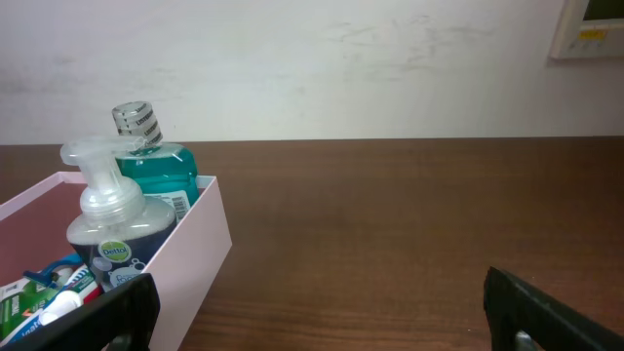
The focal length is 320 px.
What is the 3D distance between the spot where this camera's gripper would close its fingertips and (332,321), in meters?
0.204

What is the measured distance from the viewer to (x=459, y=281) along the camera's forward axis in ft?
1.001

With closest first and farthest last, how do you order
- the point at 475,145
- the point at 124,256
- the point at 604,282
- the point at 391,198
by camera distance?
the point at 124,256 → the point at 604,282 → the point at 391,198 → the point at 475,145

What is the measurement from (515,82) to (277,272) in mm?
519

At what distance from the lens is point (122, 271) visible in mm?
256

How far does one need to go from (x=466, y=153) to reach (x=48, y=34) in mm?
784

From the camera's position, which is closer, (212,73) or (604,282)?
(604,282)

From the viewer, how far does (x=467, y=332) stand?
0.850ft

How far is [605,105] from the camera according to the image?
0.550m

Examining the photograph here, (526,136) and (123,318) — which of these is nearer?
(123,318)

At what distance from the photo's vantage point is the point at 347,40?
538mm

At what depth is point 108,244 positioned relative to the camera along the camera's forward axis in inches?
9.57

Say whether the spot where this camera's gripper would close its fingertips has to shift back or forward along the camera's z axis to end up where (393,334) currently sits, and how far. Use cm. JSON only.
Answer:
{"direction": "forward", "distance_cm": 16.7}

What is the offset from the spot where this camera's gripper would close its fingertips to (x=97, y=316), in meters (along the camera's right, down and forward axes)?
(-0.047, -0.004, -0.026)

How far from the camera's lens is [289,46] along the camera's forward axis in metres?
0.550

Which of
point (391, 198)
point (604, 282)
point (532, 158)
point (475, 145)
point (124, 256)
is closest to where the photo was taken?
point (124, 256)

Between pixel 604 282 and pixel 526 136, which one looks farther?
pixel 526 136

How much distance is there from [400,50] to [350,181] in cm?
24.8

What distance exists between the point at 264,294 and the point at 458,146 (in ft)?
1.452

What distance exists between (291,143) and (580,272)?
458 mm

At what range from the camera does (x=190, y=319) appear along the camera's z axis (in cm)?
28.0

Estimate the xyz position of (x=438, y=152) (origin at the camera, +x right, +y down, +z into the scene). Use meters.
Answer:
(0.226, -0.038, 0.553)

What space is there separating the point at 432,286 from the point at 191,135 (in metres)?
0.538

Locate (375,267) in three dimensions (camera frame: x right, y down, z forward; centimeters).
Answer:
(6.9, 9.7, 32.7)

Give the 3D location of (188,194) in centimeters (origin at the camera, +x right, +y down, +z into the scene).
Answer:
(-11.2, 1.9, 29.4)

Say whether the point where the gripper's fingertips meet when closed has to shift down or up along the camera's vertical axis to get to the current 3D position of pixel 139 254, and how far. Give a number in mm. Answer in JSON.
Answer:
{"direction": "down", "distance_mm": 30}

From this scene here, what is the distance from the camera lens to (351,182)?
0.477m
